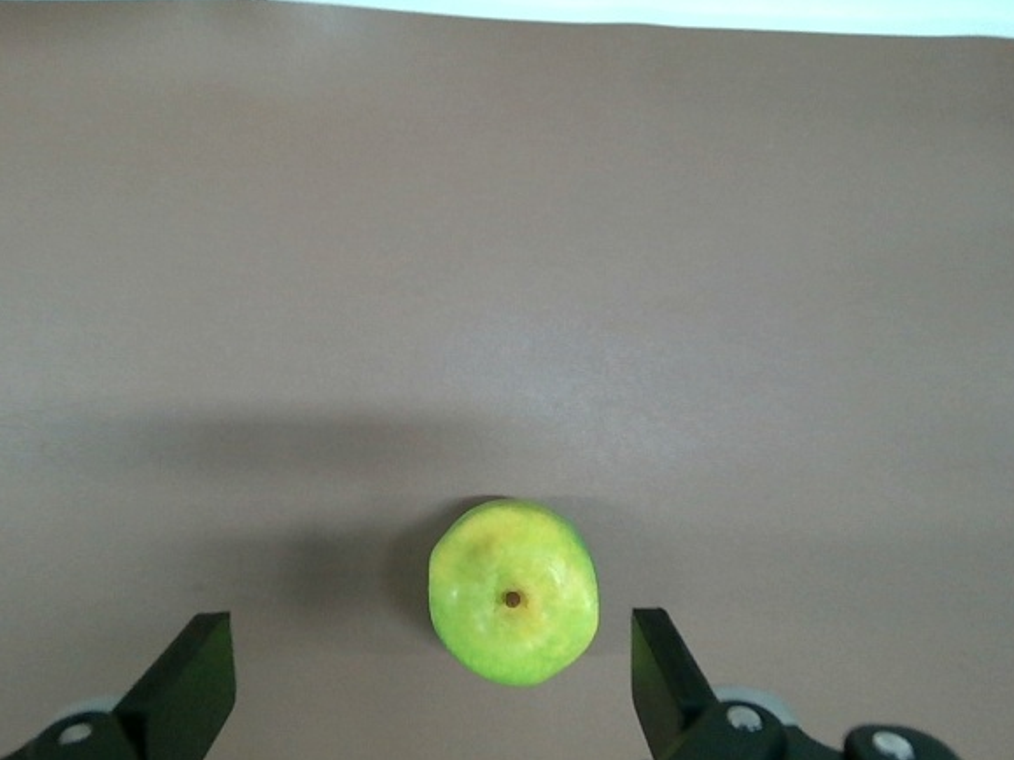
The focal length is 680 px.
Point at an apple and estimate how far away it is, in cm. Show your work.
Pixel: (514, 580)
Edges: (514, 499), (514, 683)
Apparent span = 683 - 499 = 184 px
Real span ~ 7.8 cm
Depth = focal length * real span / apparent span = 680 * 7.8 / 184 = 28.8 cm
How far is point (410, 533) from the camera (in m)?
0.35
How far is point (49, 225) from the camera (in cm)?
36.2
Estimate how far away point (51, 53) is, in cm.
37.0
